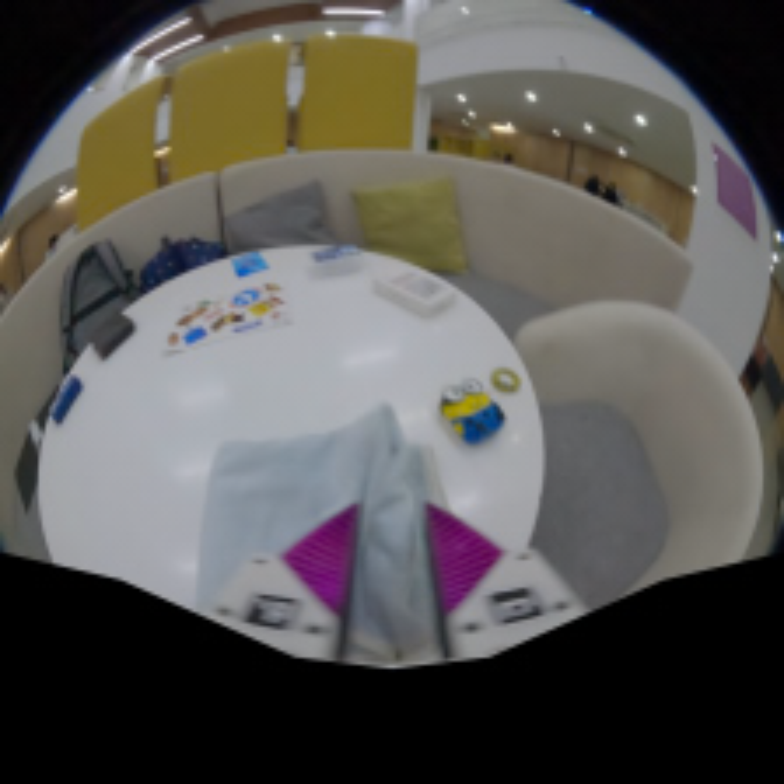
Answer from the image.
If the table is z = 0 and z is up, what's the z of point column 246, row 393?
0.00 m.
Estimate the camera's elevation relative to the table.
0.25 m.
